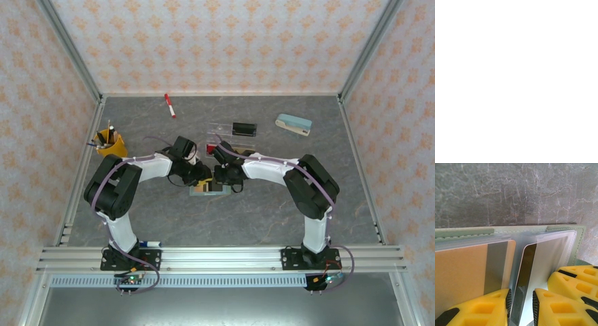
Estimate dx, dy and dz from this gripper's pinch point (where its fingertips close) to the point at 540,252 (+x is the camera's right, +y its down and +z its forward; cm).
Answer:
(1.3, -3.0, 0.0)

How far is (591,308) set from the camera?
0.206ft

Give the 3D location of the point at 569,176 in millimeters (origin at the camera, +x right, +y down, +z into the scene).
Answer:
(38, -49, 94)

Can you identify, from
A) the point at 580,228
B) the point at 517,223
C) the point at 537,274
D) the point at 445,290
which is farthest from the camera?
the point at 580,228

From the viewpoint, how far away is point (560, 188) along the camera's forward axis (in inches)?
3.68

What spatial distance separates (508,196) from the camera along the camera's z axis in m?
0.07

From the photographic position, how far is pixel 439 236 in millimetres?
58

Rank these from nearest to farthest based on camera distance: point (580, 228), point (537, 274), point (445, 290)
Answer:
point (445, 290) → point (537, 274) → point (580, 228)

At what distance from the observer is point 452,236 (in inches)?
2.41

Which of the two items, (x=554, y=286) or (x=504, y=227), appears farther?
(x=554, y=286)

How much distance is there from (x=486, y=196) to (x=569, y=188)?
6.9 centimetres

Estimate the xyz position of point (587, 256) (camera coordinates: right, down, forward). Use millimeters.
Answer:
(100, 17, 186)

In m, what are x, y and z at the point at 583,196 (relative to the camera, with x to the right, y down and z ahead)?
(0.060, -0.043, 0.117)

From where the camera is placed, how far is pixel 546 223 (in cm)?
10.0

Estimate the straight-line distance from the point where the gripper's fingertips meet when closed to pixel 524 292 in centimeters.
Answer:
0.8

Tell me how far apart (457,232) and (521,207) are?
38mm

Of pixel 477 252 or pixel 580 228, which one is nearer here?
pixel 477 252

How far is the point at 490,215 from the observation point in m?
0.07

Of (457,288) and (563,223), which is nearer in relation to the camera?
(457,288)

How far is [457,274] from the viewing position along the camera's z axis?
0.06 meters

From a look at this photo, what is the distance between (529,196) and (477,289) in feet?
0.20

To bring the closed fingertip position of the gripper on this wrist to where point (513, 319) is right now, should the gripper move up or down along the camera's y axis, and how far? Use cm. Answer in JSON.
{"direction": "down", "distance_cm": 2.8}

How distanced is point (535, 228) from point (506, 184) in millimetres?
38

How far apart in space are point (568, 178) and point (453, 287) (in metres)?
0.10

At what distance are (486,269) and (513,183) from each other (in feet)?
0.15

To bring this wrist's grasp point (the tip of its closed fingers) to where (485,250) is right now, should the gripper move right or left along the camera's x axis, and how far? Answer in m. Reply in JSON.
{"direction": "left", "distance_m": 0.019}

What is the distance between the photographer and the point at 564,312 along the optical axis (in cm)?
7.1
